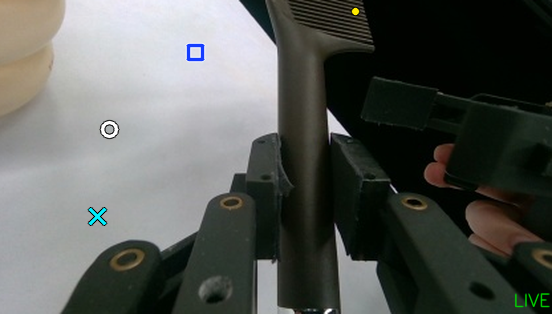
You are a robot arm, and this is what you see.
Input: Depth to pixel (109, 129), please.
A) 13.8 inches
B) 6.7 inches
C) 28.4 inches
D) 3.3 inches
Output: B
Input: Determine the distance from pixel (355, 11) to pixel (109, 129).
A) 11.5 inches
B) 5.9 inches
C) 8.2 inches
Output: B
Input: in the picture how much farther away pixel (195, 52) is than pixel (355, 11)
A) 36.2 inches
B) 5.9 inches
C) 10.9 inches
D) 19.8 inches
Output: B
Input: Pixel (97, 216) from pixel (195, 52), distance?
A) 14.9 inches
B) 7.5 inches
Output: B
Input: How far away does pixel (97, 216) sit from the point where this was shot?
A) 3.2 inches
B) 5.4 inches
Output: B
